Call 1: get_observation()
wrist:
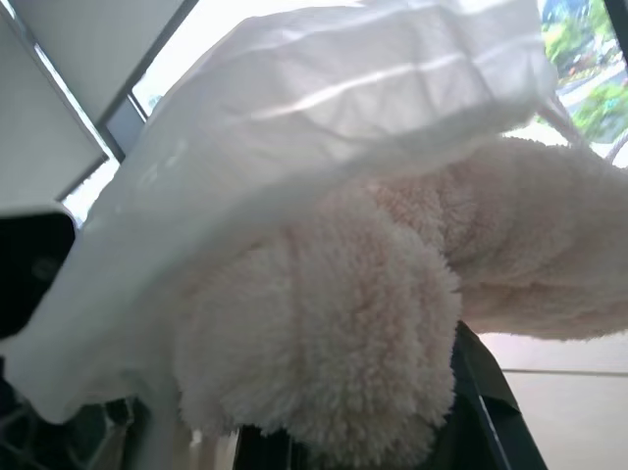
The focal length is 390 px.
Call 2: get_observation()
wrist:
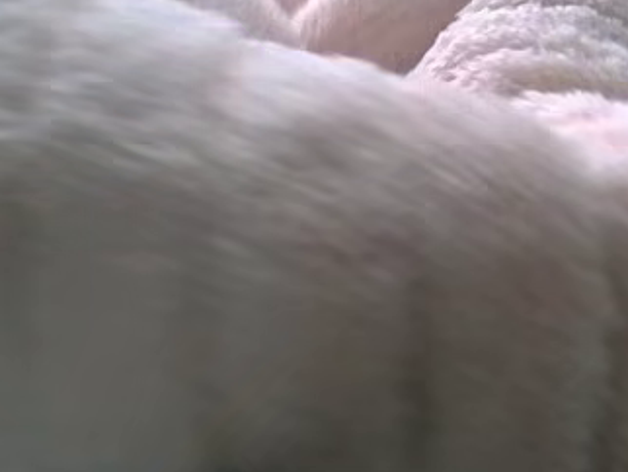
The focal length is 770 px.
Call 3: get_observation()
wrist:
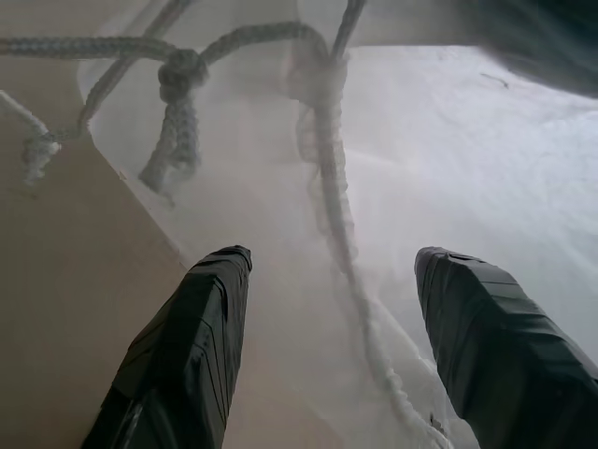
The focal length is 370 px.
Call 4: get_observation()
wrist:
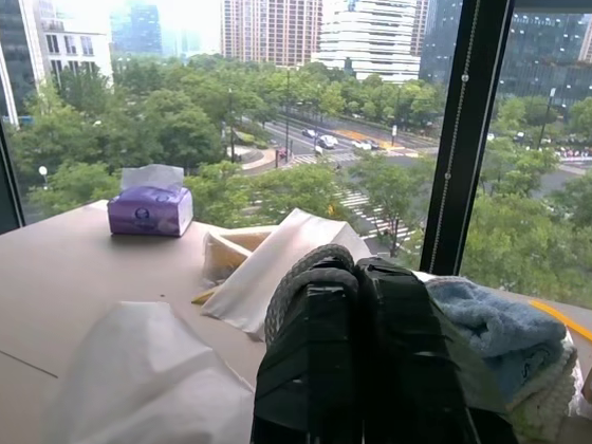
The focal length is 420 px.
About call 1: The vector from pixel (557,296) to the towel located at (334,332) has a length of 2.4 inches.
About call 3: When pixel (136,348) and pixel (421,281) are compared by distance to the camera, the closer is pixel (136,348).
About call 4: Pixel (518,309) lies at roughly 13.1 inches from the camera.
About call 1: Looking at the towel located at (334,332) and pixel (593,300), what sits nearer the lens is the towel located at (334,332).
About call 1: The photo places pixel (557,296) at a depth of 3.4 inches.
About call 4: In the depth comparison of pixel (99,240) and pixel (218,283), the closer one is pixel (218,283).
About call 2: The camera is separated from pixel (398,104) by 2.2 inches.
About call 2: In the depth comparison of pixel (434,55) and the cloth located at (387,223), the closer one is the cloth located at (387,223).
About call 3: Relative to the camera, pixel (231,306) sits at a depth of 3.1 inches.
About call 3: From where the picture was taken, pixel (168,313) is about 2.6 inches away.
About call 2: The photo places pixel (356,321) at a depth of 2.0 inches.
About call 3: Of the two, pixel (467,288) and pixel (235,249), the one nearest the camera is pixel (467,288).
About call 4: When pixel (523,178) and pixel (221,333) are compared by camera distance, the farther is pixel (523,178).
